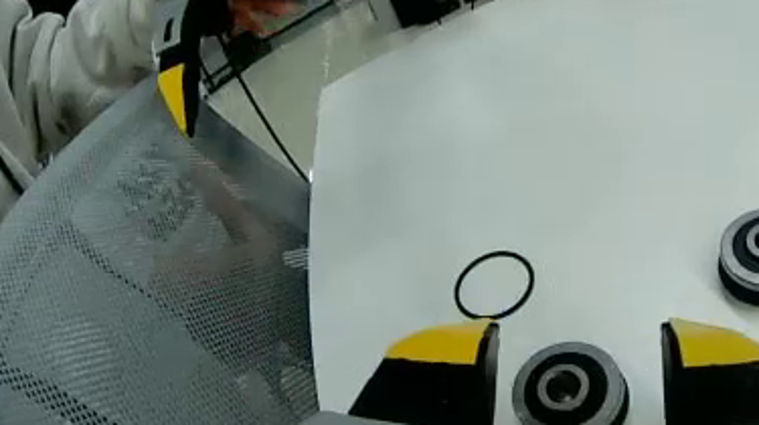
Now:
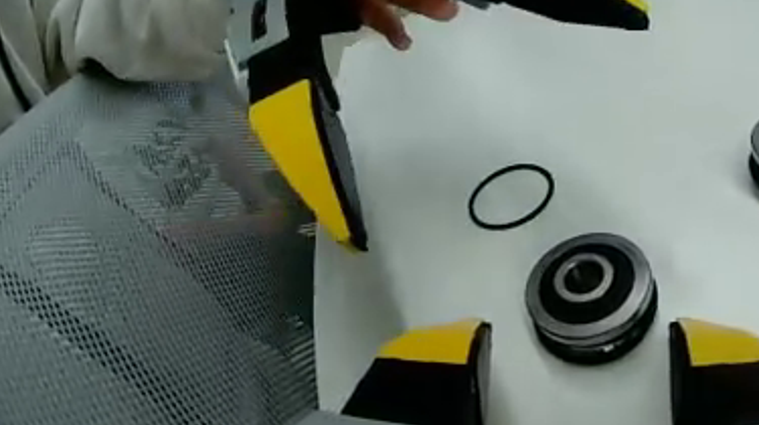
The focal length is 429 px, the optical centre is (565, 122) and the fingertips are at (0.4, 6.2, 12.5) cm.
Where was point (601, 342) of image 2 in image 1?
out of view
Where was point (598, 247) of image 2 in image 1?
[575, 357]
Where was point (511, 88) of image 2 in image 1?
[487, 158]
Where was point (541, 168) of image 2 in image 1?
[521, 257]
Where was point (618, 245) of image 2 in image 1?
[593, 355]
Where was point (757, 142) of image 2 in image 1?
[726, 249]
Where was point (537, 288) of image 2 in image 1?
[522, 391]
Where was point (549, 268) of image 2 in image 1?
[532, 374]
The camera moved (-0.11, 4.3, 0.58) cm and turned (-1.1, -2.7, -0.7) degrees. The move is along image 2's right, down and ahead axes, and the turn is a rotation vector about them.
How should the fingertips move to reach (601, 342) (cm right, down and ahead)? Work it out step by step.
Match in image 1: out of view, so can't triangulate
Depth by eye ≈ 11.5 cm
Right of the camera ≈ 1.1 cm
Down from the camera ≈ 6.5 cm
Offset = (right, down, depth) - fingertips = (1.1, 6.5, 11.5) - (0.4, 6.2, 12.5) = (0.7, 0.3, -1.0) cm
If I closed now, would that point be between the fingertips? yes
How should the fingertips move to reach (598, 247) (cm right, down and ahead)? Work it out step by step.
Match in image 1: (575, 357)
Lens distortion: too large to triangulate
Depth by eye ≈ 13.7 cm
Right of the camera = (x - centre x) * depth / focal length = (598 - 565) * 13.7 / 429 = 1.1 cm
Down from the camera = (y - centre y) * depth / focal length = (247 - 122) * 13.7 / 429 = 4.0 cm
Offset = (right, down, depth) - fingertips = (1.1, 4.0, 13.7) - (0.4, 6.2, 12.5) = (0.7, -2.2, 1.2) cm
If I closed now, would that point be between the fingertips? no
